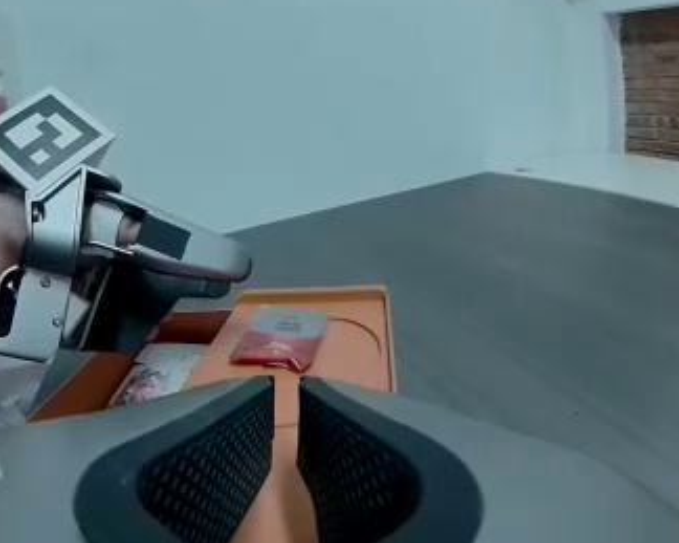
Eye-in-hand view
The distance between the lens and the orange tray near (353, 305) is 26 cm.
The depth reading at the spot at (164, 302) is 20 cm.
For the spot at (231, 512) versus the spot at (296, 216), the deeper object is the spot at (296, 216).
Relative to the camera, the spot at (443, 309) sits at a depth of 37 cm.
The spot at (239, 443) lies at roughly 9 cm from the camera.
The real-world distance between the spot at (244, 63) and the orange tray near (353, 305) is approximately 60 cm.
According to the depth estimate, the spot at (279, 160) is 69 cm from the camera.
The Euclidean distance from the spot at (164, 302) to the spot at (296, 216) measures 58 cm.
